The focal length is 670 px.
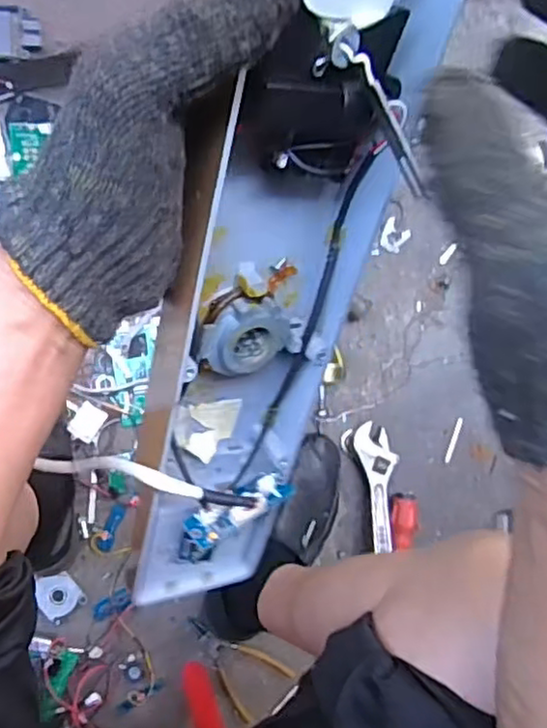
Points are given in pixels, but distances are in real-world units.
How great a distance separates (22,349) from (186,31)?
115mm

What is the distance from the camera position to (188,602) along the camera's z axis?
76.1 centimetres

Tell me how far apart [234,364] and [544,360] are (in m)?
0.132

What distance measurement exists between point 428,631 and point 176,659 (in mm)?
476

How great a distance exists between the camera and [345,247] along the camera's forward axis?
12.06 inches

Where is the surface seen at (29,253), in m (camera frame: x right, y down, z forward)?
(-0.086, -0.037, 0.222)

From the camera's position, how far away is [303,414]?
34.2 cm

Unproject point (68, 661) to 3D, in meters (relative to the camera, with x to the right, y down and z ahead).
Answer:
(-0.239, 0.345, 0.712)

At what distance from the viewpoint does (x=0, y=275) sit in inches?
8.93

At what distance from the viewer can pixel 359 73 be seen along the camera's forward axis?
0.810 ft

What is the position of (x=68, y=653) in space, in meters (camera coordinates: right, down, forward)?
(-0.240, 0.336, 0.716)

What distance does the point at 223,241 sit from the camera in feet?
0.947

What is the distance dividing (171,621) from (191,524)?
48.0 centimetres

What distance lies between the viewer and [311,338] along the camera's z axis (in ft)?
1.053

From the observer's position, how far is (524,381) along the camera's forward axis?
222mm

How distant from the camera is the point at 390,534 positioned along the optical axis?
0.824 m
